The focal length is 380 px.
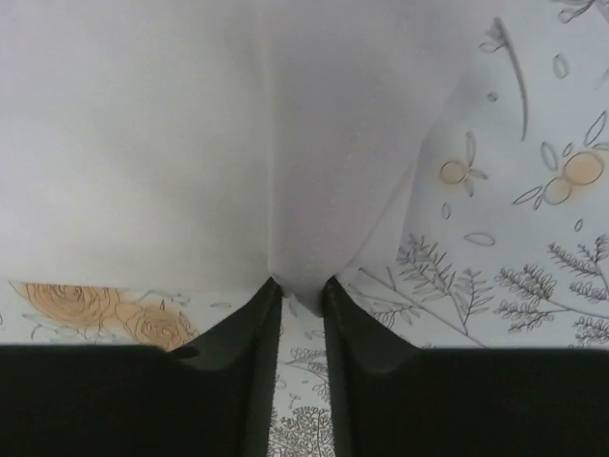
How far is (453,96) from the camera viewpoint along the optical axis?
0.116 metres

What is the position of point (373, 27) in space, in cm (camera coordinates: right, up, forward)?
(2.0, 5.8, 10.8)

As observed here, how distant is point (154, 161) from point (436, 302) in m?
0.121

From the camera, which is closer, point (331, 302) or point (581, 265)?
point (331, 302)

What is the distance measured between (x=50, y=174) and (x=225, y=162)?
65 millimetres

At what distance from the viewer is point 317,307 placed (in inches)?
6.17

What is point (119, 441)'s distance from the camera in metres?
0.029

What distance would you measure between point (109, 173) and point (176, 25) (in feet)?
0.186

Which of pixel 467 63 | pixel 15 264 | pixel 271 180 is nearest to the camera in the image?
pixel 467 63

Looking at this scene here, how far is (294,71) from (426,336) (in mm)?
120

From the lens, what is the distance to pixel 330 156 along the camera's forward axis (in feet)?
0.420

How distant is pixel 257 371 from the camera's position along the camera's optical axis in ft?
0.200

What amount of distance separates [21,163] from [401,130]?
0.134 metres

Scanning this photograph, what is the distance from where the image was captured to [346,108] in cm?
12.0

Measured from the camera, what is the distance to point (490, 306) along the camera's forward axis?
15.3 centimetres

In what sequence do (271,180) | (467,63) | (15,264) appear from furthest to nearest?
(15,264)
(271,180)
(467,63)

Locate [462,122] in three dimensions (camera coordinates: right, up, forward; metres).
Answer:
(0.050, 0.033, 0.120)

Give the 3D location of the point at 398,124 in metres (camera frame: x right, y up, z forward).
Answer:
(0.030, 0.033, 0.121)

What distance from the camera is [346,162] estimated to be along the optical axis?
12.8 centimetres

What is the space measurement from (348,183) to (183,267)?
75mm

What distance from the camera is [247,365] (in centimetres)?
6.3

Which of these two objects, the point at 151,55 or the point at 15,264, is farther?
the point at 15,264

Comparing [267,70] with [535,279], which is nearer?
[267,70]
